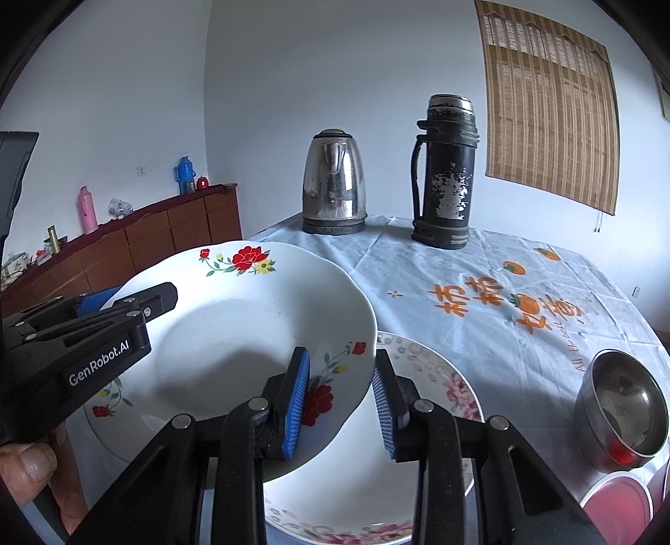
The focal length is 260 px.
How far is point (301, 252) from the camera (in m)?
0.180
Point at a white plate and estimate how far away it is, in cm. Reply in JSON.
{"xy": [350, 494], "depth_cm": 12.6}
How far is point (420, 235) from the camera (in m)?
0.540
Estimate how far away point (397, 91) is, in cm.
133.9
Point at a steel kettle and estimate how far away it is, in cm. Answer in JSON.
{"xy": [333, 184], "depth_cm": 54.7}
